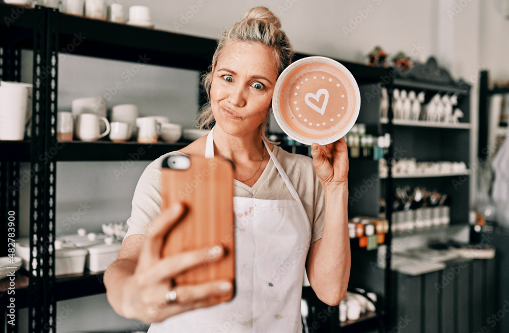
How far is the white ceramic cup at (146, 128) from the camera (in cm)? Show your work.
Edge pixels: (148, 117), (148, 143)
True size: about 11.2 cm
Size in the image = 143 - 117 = 26 px
Focal length: about 380 px
Distance = focal length * true size / size in the image = 380 * 11.2 / 26 = 163.7 cm
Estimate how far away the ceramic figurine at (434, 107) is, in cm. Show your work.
Edge pixels: (436, 93), (433, 121)
True size: about 23.5 cm
Size in the image = sqrt((436 - 433)^2 + (121 - 93)^2) = 28 px
Distance = focal length * true size / size in the image = 380 * 23.5 / 28 = 318.9 cm
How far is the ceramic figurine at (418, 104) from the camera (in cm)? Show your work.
Edge pixels: (421, 91), (413, 120)
True size: about 25.7 cm
Size in the image = sqrt((421 - 413)^2 + (120 - 91)^2) = 30 px
Distance = focal length * true size / size in the image = 380 * 25.7 / 30 = 325.5 cm
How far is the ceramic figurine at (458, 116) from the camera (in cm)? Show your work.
Edge pixels: (456, 108), (456, 123)
True size: about 13.5 cm
Size in the image = 123 - 108 = 15 px
Distance = focal length * true size / size in the image = 380 * 13.5 / 15 = 342.0 cm
